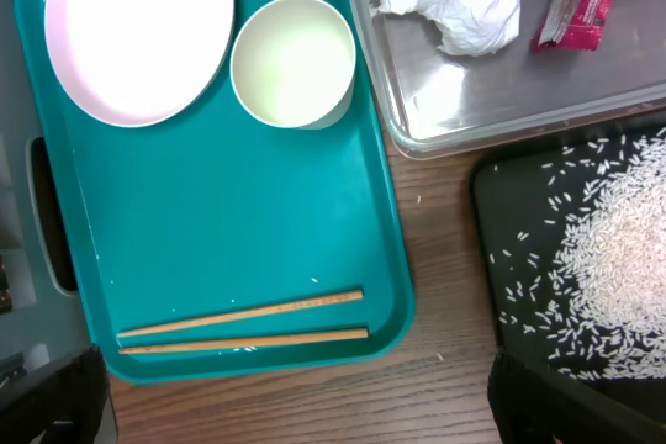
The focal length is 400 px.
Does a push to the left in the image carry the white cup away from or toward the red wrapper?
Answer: away from
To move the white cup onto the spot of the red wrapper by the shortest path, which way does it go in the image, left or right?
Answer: right
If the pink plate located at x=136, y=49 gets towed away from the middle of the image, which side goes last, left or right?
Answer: right
